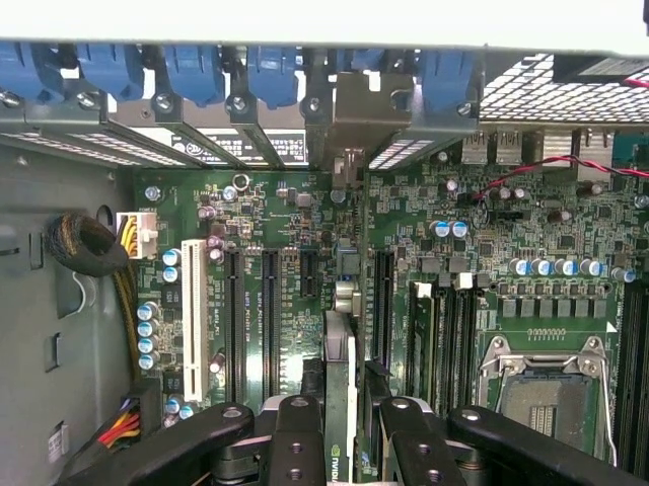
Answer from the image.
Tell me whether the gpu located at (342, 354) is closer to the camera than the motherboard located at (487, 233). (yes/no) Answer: yes
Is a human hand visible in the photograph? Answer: No, there is no human hand visible in the photograph.
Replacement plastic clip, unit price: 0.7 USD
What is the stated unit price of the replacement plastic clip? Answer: 0.7 USD
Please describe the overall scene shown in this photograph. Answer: The photograph shows the interior of an open computer case containing a green circuit board with numerous slots and components. A black gripper reaches in from the bottom edge and is positioned around an upright card. Blue plastic clips line the top of the case, and bundled cables run along the left side.
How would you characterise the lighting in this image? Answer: The scene is brightly lit, with an overexposed white area along the top edge.
